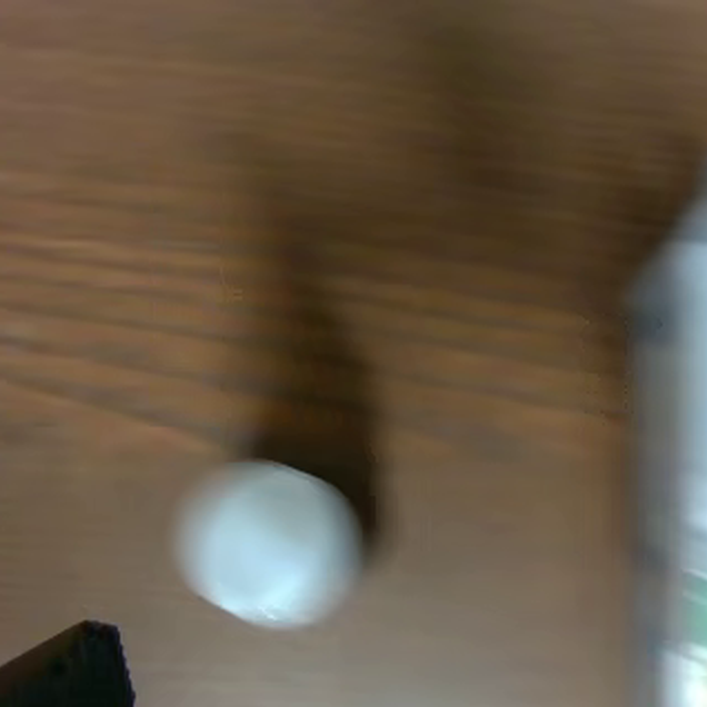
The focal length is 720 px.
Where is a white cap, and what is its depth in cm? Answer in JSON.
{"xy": [267, 530], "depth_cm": 14.2}
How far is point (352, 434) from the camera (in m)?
0.258
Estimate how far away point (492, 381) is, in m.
0.264
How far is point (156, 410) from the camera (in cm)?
25.3
